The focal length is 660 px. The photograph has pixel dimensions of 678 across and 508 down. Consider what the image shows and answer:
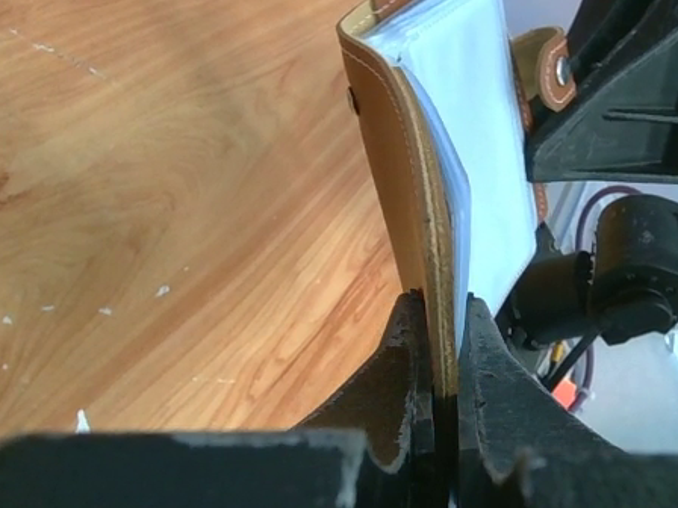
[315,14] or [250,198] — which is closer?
[250,198]

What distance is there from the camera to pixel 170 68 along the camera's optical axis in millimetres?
328

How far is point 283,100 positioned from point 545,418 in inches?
12.63

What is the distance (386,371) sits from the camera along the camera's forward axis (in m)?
0.099

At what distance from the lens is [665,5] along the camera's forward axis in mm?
210

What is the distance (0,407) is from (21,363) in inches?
0.62

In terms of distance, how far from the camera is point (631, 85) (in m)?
0.214

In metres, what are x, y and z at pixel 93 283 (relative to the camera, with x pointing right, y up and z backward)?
(-0.094, -0.011, -0.275)

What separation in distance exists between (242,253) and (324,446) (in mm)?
299

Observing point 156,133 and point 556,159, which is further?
point 156,133

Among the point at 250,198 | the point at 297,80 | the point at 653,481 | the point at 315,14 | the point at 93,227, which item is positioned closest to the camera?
the point at 653,481

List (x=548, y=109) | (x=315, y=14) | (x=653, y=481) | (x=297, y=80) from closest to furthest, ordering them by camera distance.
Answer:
1. (x=653, y=481)
2. (x=548, y=109)
3. (x=297, y=80)
4. (x=315, y=14)

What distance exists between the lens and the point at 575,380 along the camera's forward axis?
0.537 metres

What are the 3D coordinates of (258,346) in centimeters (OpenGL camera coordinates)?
(-3.7, -4.4, -32.2)

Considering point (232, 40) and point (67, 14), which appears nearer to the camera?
point (67, 14)

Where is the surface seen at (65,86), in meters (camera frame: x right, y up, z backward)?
(-0.110, 0.069, -0.289)

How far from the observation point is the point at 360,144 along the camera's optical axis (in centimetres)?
41.6

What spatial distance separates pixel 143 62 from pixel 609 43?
209mm

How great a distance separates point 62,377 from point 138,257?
5.7cm

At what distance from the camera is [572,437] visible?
75 mm

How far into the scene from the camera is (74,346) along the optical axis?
265mm

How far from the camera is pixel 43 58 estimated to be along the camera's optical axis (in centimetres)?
28.5

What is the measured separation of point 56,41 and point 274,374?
0.566ft
